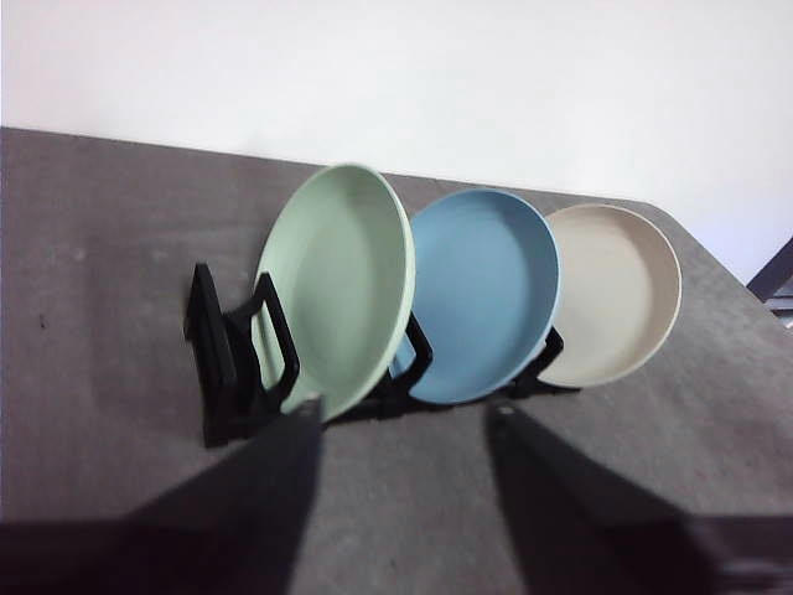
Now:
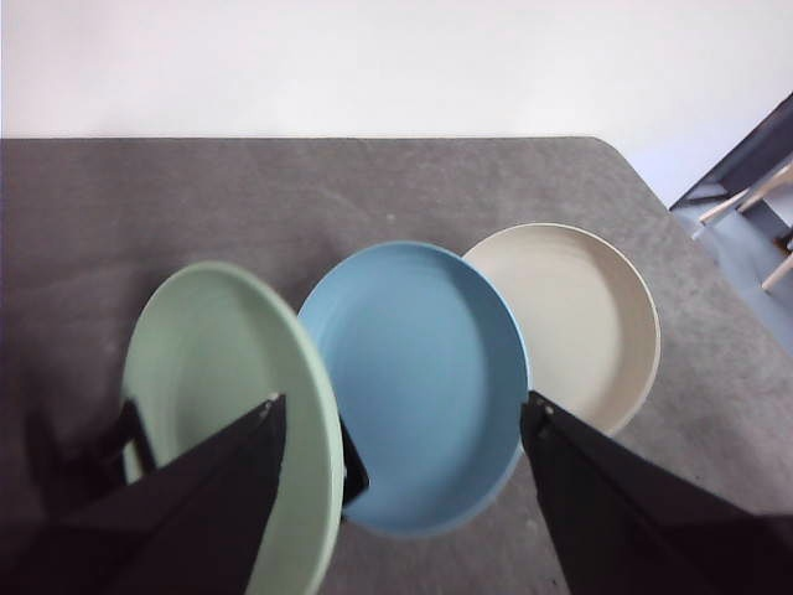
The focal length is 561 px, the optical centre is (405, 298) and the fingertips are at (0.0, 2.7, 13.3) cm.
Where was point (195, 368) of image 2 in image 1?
[311, 259]
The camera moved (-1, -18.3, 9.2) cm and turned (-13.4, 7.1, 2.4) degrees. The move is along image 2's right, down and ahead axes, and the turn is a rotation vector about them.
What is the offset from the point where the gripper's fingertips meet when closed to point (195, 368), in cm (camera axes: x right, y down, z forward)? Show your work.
Match in image 1: (311, 259)
Lens distortion: small
Without the rotation = (311, 259) rotated by (13.4, -7.1, -2.4) degrees = (227, 125)
Shift in y = 125 - 368 = -243 px
Pixels from centre = 125 - 298 = -173 px
Depth = (focal length * move down - pixels from centre * move ahead) / shift = (561 * (-18.3) - (-173) * 9.2) / (-243) = (-10266.3 - (-1591.6)) / (-243) = -8674.7 / (-243) = 35.7 cm
Right of the camera = (x - centre x) * depth / focal length = (195 - 405) * 35.7 / 561 = -13.4 cm
Down from the camera = (y - centre y) * depth / focal length = (368 - 298) * 35.7 / 561 = 4.5 cm
Offset = (right, down, depth) - fingertips = (-13.4, 4.5, 35.7) - (0.0, 2.7, 13.3) = (-13.4, 1.8, 22.4) cm
Would closing now pinch that exact spot? no
